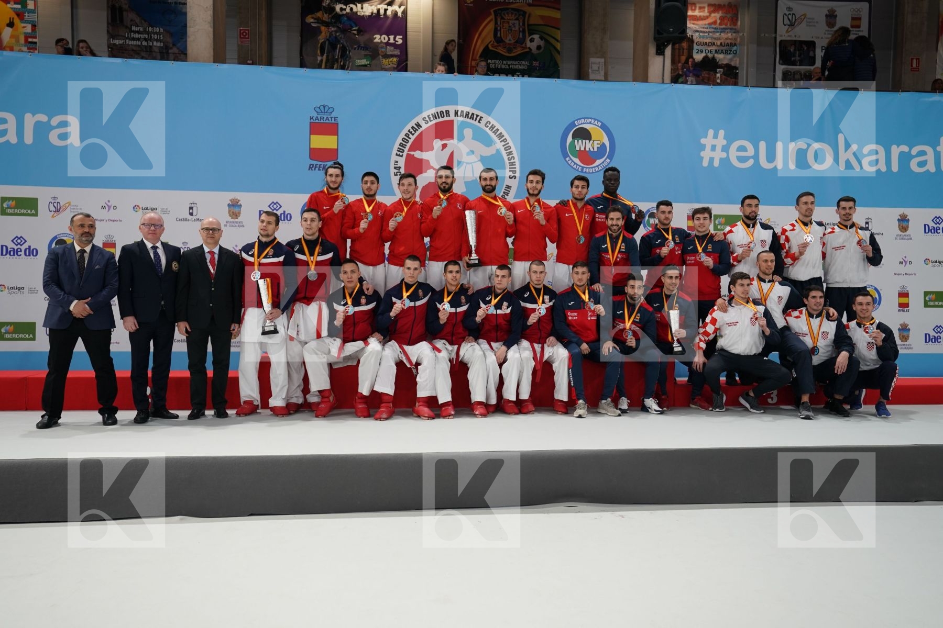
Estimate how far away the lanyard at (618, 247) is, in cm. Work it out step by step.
Opposite edges: (609, 234), (612, 266)
Actual span ≈ 30.9 cm
Apparent span = √((612 - 609)² + (266 - 234)²) = 32 px
Focal length ≈ 730 px
Depth = focal length · actual span / apparent span = 730 · 30.9 / 32 = 704.9 cm
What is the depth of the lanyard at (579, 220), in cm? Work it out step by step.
Opposite edges: (572, 197), (582, 243)
Actual span ≈ 45.9 cm
Apparent span = √((582 - 572)² + (243 - 197)²) = 47 px
Depth = focal length · actual span / apparent span = 730 · 45.9 / 47 = 712.9 cm
